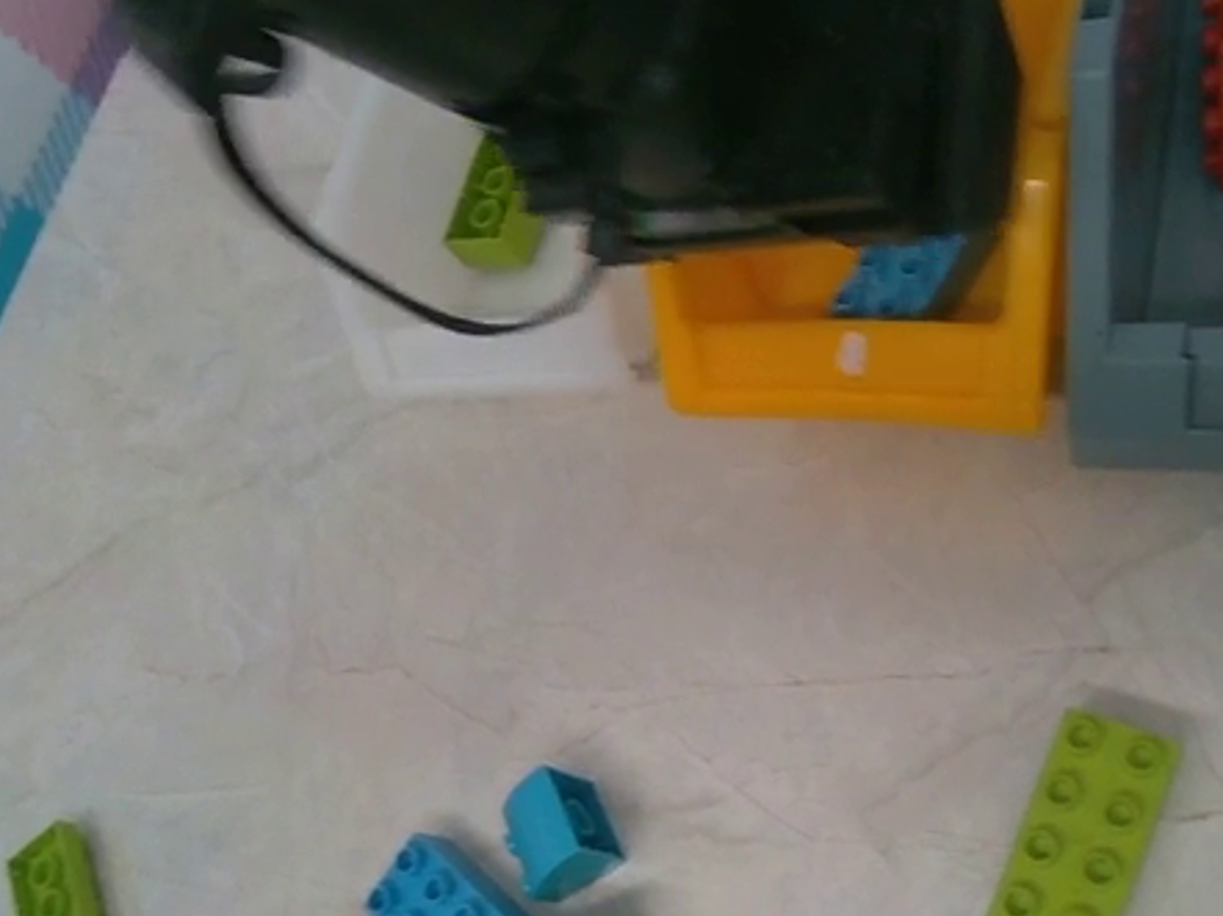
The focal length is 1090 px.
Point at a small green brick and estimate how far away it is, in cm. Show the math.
Position in the image: (1086, 834)
Endpoints: (1024, 813), (1143, 857)
Size in pixels = sqrt((1143 - 1024)^2 + (857 - 813)^2) = 127 px
True size: about 3.2 cm
Depth = focal length * true size / size in pixels = 1090 * 3.2 / 127 = 27.5 cm
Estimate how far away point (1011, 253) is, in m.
0.288
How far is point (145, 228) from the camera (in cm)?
58.8
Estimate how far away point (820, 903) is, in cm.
33.0
